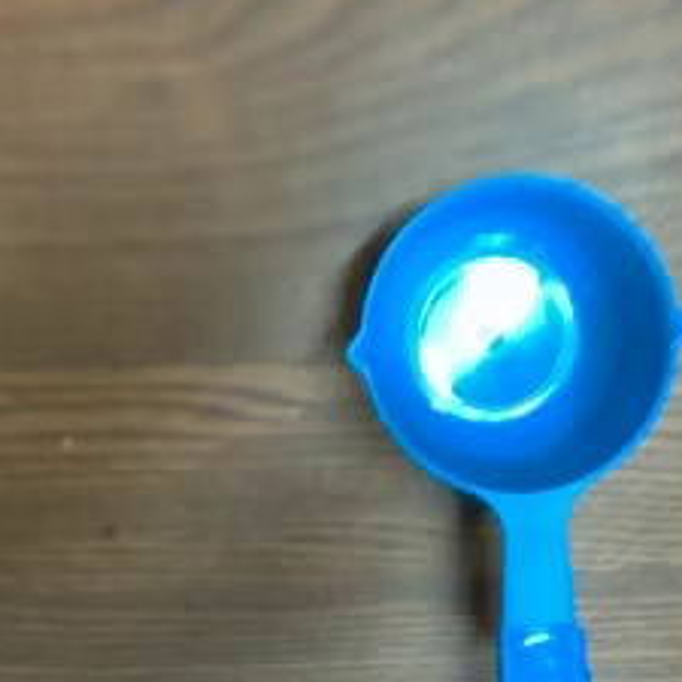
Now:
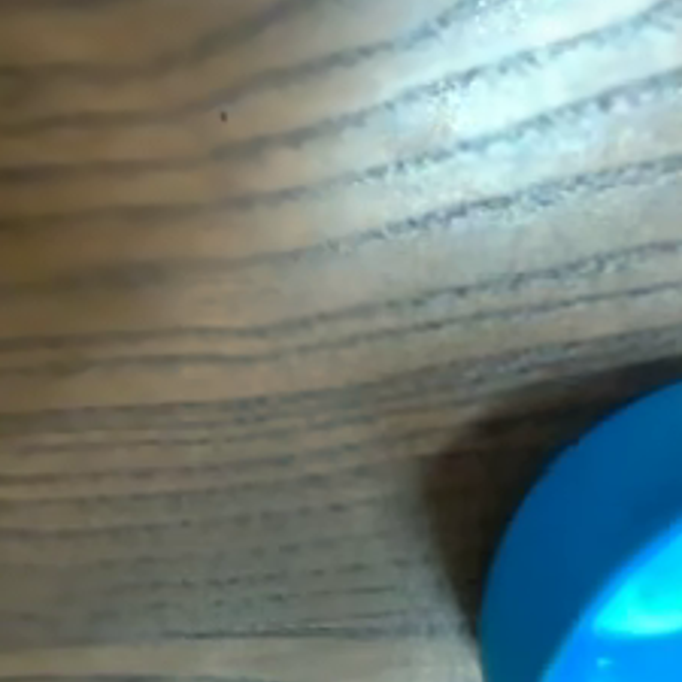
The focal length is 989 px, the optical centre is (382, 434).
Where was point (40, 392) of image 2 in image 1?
[156, 227]
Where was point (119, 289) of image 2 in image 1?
[196, 177]
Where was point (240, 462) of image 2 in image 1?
[251, 265]
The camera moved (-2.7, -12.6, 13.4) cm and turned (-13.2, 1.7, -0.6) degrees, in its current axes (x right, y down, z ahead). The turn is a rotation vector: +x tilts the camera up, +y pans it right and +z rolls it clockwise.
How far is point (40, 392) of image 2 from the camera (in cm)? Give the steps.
In image 1: (156, 227)
Lens distortion: small
Corrected for the turn = (156, 227) rotated by (13.2, -1.7, 0.6) degrees = (109, -33)
Shift in y = -33 - 392 = -425 px
Pixels from centre = -33 - 434 = -467 px
Depth = (focal length * move down - pixels from centre * move ahead) / shift = (989 * (-12.6) - (-467) * 13.4) / (-425) = (-12461.4 - (-6257.8)) / (-425) = -6203.6 / (-425) = 14.6 cm
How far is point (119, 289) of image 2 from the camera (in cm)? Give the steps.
In image 1: (196, 177)
Lens distortion: small
Corrected for the turn = (196, 177) rotated by (13.2, -1.7, 0.6) degrees = (150, -92)
Shift in y = -92 - 289 = -381 px
Pixels from centre = -92 - 434 = -526 px
Depth = (focal length * move down - pixels from centre * move ahead) / shift = (989 * (-12.6) - (-526) * 13.4) / (-381) = (-12461.4 - (-7048.4)) / (-381) = -5413 / (-381) = 14.2 cm
